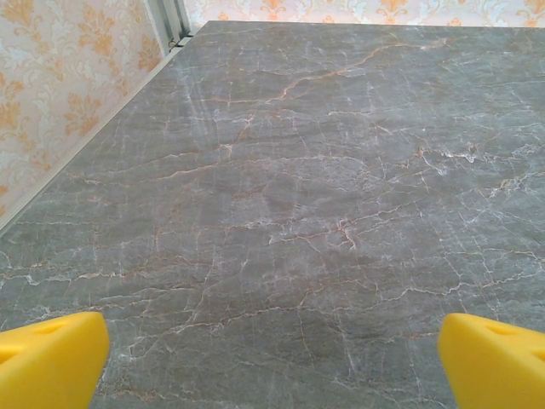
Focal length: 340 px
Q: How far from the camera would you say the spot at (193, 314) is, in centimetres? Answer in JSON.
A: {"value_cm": 17.7}
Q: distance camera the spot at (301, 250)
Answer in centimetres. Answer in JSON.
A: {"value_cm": 19.7}
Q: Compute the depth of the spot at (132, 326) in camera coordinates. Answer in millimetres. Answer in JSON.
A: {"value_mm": 176}
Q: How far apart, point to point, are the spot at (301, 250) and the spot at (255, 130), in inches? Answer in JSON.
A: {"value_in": 4.8}
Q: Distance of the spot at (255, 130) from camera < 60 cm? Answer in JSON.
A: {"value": true}
